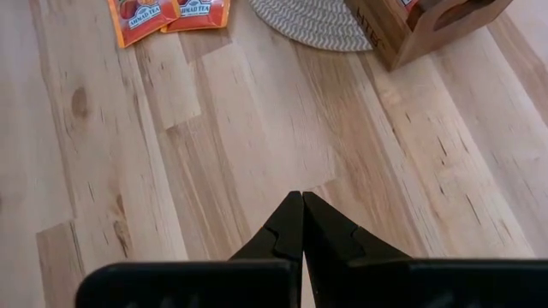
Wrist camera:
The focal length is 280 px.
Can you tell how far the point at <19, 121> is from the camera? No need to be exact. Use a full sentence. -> The point at <19, 121> is at a depth of 26 centimeters.
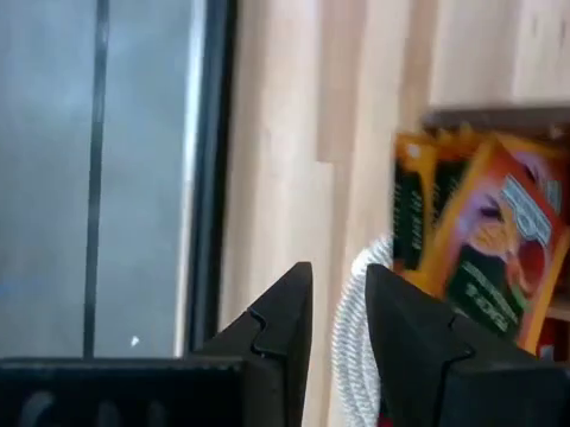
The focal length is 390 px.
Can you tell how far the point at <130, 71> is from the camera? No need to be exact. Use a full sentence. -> The point at <130, 71> is at a depth of 155 centimeters.
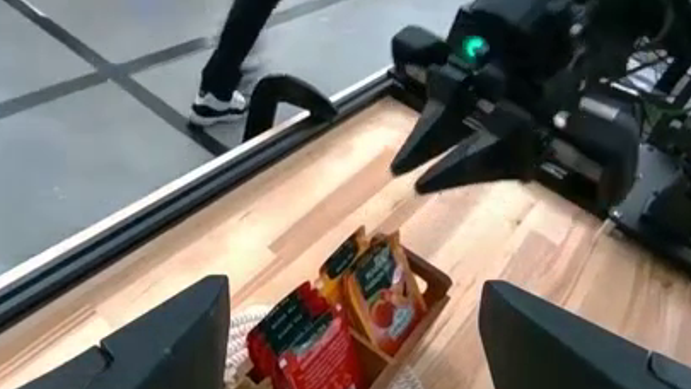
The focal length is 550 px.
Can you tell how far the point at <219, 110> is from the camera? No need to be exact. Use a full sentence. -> The point at <219, 110> is at a depth of 198 centimeters.
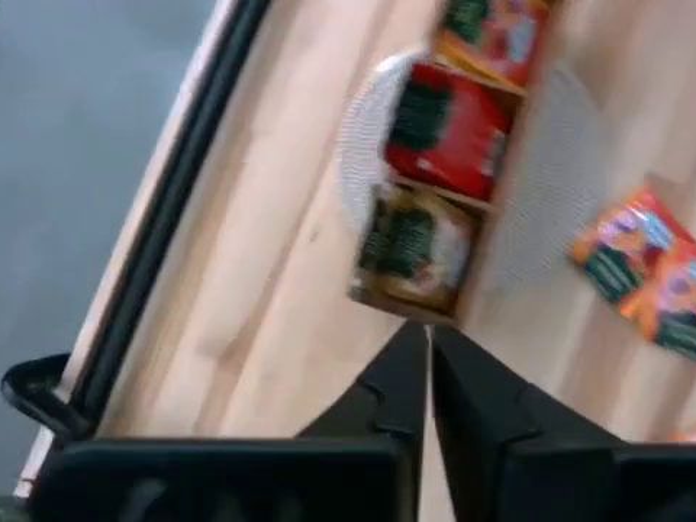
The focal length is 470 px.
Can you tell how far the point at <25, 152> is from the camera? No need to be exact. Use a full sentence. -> The point at <25, 152> is at a depth of 142 centimeters.
